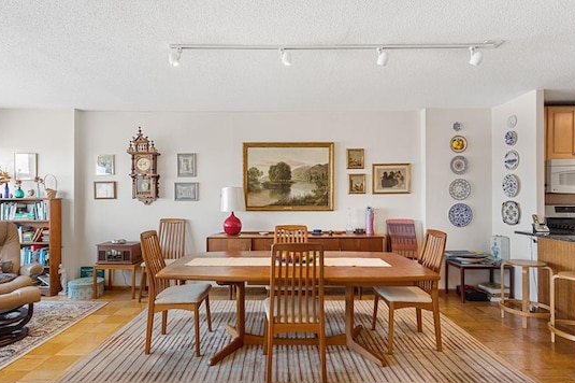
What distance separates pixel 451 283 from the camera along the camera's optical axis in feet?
15.2

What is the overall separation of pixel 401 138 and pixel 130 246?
13.8 ft

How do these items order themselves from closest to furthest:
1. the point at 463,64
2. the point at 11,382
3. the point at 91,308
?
the point at 11,382 < the point at 463,64 < the point at 91,308

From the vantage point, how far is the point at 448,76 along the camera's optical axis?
340cm

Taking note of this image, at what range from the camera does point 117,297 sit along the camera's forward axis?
416cm

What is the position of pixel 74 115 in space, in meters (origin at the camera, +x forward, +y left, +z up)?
(4.40, 3.10, 1.10)

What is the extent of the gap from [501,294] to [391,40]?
3.11 m

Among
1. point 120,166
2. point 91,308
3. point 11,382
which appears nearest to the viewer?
point 11,382

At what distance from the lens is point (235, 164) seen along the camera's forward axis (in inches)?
184

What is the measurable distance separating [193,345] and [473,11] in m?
3.42

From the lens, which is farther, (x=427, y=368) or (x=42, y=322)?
(x=42, y=322)

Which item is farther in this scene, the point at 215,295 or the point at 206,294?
the point at 215,295

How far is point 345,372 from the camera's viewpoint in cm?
237

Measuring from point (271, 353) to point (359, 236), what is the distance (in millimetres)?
2452

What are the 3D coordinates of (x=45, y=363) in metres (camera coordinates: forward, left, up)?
(2.46, 1.99, -1.41)

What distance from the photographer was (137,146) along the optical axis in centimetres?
450

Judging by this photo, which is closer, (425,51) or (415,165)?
(425,51)

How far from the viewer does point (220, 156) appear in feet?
15.3

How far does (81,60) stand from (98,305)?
2893 mm

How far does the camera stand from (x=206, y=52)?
271 cm

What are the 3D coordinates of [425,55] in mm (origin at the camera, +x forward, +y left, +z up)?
(2848, -1232, 1225)

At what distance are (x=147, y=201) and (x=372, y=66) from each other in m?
3.56

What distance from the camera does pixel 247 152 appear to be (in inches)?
183
